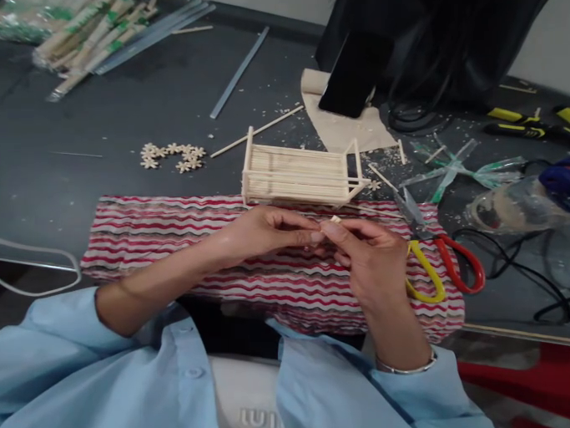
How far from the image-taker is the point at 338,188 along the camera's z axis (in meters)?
0.33

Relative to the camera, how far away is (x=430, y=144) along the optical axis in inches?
17.51

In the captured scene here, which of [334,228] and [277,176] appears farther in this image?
[277,176]

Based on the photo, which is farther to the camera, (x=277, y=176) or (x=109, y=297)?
(x=277, y=176)

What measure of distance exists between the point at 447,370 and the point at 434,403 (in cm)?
4.3

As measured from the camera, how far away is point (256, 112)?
419 mm

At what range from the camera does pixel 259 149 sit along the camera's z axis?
345mm

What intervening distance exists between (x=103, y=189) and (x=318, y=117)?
0.34m

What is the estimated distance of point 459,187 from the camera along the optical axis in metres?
0.42

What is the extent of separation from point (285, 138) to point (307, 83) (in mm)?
133

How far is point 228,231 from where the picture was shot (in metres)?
0.26

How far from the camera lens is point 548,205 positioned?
0.976ft

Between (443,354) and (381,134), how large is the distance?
40.1 cm

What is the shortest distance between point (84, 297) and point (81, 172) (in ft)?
0.66

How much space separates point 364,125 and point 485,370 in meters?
0.90

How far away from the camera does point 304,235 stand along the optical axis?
27.4cm

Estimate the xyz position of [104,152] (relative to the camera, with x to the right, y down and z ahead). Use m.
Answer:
(-0.240, -0.107, 0.352)

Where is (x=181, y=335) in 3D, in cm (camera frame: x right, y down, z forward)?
(-10.2, 15.8, 25.1)

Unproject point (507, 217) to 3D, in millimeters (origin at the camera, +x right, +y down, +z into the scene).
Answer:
(281, 5, 337)

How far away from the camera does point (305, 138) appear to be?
0.41 meters
